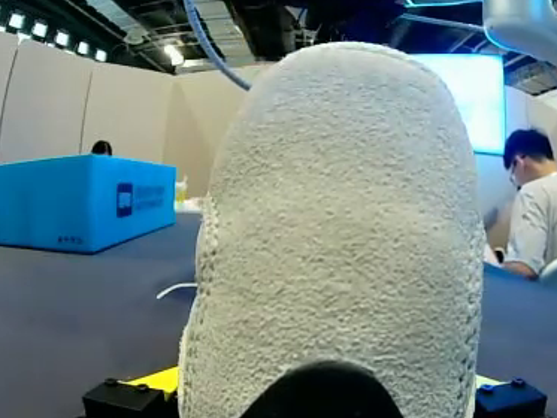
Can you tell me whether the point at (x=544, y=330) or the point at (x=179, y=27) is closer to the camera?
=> The point at (x=544, y=330)
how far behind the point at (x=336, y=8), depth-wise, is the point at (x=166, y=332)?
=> 3.0 centimeters
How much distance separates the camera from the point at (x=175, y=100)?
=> 260.9 centimeters
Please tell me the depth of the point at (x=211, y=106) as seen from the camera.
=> 256.7 centimeters
